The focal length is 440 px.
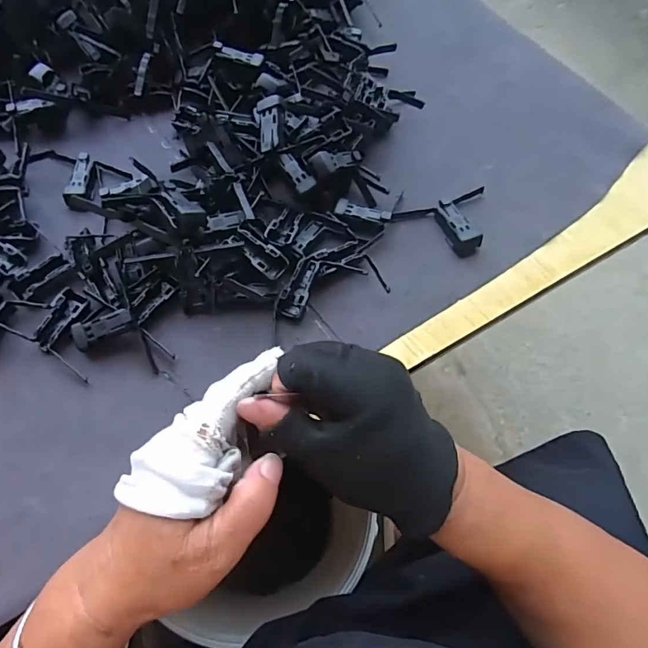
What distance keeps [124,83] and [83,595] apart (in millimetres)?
416

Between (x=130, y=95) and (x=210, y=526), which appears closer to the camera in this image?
(x=210, y=526)

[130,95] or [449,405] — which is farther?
[449,405]

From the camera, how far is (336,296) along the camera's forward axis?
0.35 m

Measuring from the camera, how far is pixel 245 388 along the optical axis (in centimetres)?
22.9

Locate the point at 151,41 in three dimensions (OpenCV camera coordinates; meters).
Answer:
(-0.159, -0.256, 0.389)

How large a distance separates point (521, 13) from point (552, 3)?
0.08 meters

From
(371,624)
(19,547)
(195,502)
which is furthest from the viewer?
(371,624)

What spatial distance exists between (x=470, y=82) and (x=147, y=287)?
0.37m

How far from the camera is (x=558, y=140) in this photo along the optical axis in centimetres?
43.5

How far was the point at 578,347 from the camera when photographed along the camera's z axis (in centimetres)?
95.6

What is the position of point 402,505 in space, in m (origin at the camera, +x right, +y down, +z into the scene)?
(0.038, 0.093, 0.227)

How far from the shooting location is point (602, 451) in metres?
0.41

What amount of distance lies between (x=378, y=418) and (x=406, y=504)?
52 mm

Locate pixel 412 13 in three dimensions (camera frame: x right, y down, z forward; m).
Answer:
(0.091, -0.332, 0.499)

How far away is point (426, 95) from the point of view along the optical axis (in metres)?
0.45

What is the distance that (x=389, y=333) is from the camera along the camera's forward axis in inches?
13.49

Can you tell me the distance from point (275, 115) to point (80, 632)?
1.142 ft

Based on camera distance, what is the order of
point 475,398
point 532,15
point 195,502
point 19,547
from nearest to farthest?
point 195,502 < point 19,547 < point 475,398 < point 532,15

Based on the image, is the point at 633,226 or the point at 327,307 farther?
the point at 633,226

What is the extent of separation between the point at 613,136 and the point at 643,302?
716 mm

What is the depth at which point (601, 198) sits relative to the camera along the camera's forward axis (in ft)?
1.36

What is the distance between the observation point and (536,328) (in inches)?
38.24
